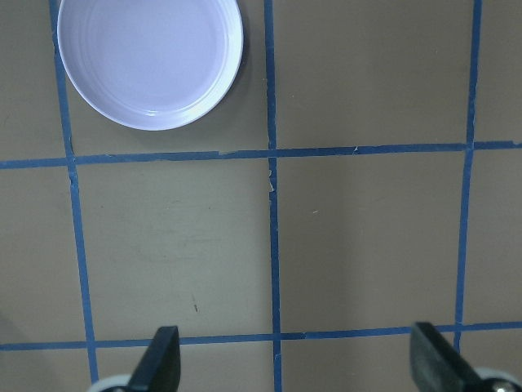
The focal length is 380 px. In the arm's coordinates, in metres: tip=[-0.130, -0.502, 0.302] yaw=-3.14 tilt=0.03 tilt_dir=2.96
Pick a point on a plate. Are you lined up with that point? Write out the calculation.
Plate: pixel (152, 63)
Spot straight below the gripper: (266, 213)
Error right in the image ≈ -0.129 m
Error up in the image ≈ 0.181 m
Image right, in the arm's axes = (cos(yaw), sin(yaw)) = (cos(-3.14), sin(-3.14)) = (-1.000, -0.002)
Image up, in the arm's axes = (-sin(yaw), cos(yaw)) = (0.002, -1.000)
Move = error right × image right + error up × image up = -0.129 × (-1.000, -0.002) + 0.181 × (0.002, -1.000) = (0.129, -0.181) m
Goal = tip + move = (-0.130, -0.502) + (0.129, -0.181) = (-0.001, -0.683) m
Length of the move = √(0.129² + (-0.181)²) = 0.222 m
Lined up (within 0.02 m)? 0.222 ≥ 0.02, so no
